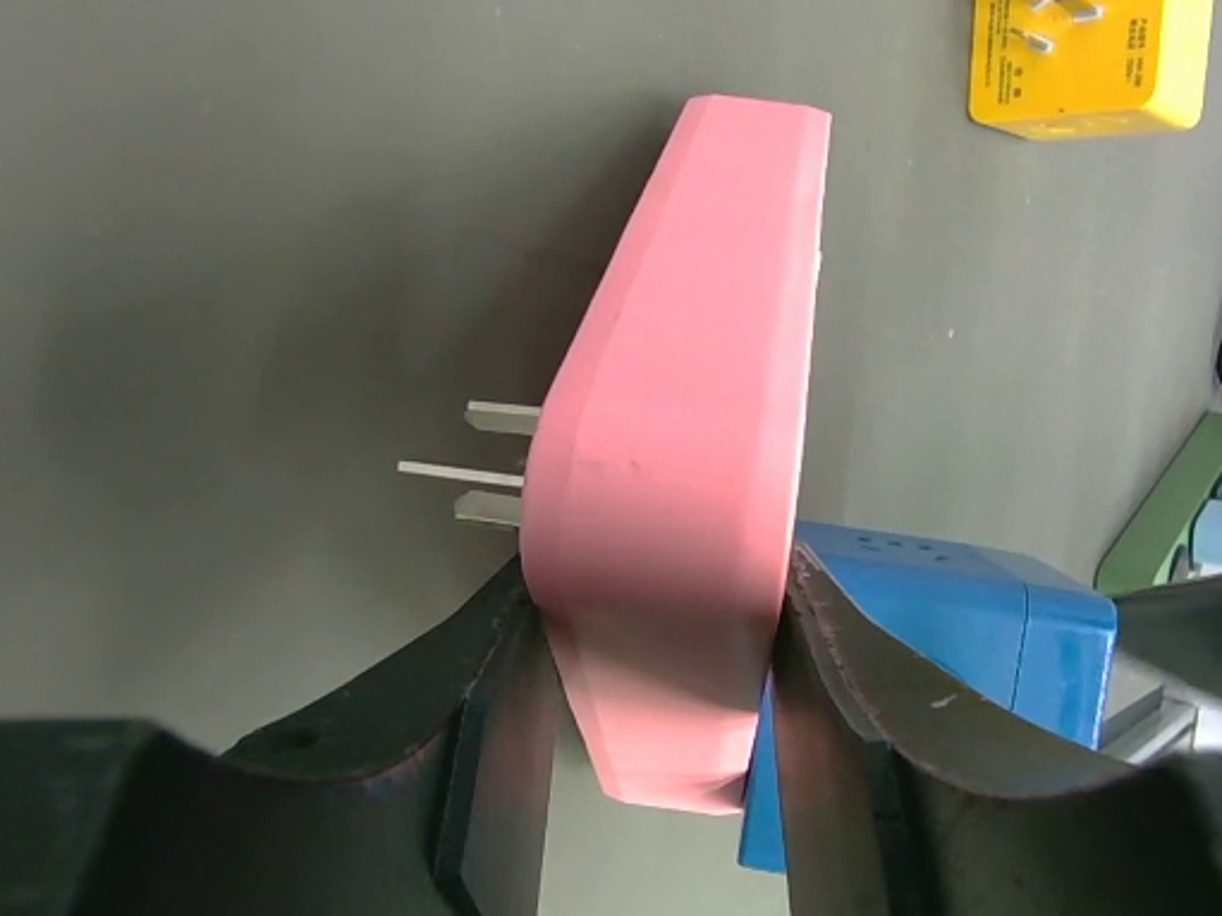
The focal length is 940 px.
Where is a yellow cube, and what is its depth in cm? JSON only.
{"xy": [1091, 5], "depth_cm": 28.3}
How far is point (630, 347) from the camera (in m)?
0.11
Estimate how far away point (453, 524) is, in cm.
17.4
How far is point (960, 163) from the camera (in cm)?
31.1
